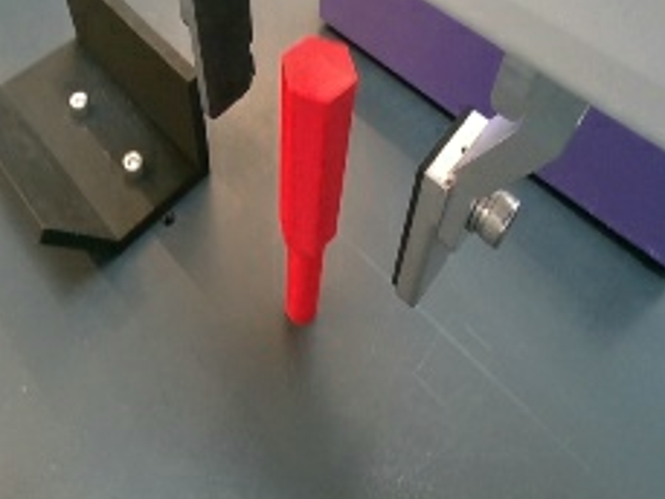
Q: If the purple slab at pixel column 619, row 178 slides right in the image, does the sideways gap between it and the red stick at pixel column 317, row 76 get smaller?
A: No
Q: If a robot cleared objects in order of distance from the camera, farthest first, would the purple slab at pixel column 619, row 178 be cleared before the red stick at pixel column 317, row 76?
A: Yes
Q: With col = int(2 * x / width), which index would the purple slab at pixel column 619, row 178 get, column 1 or column 0?
A: Column 1
